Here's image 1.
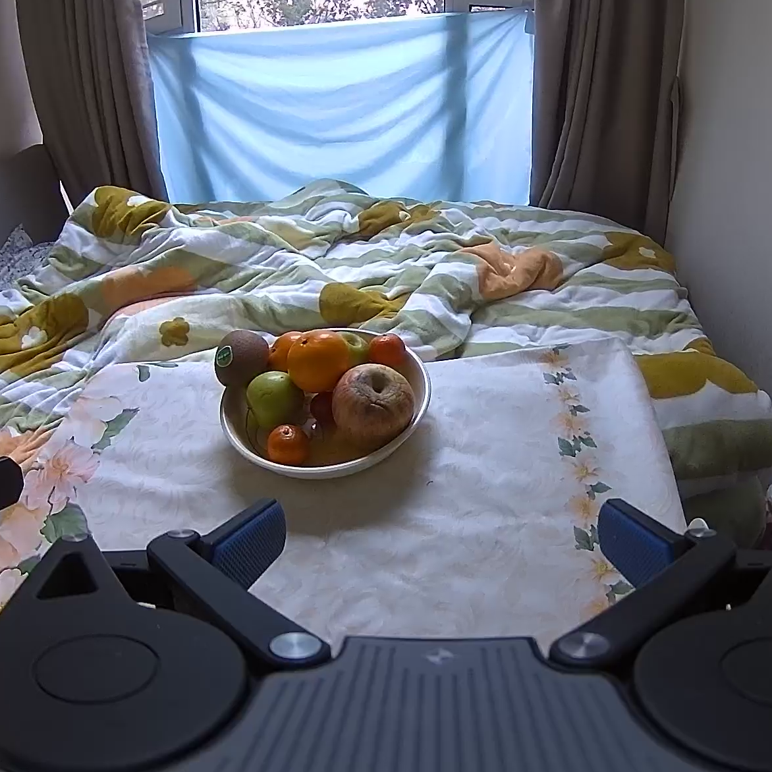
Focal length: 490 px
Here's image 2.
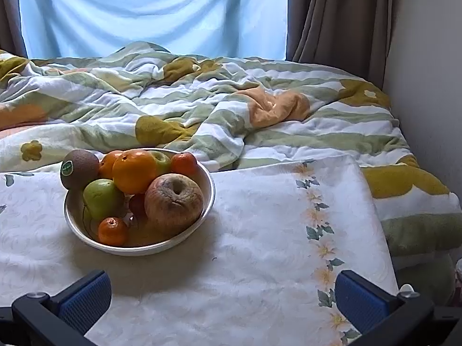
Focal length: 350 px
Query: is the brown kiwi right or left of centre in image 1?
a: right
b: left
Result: b
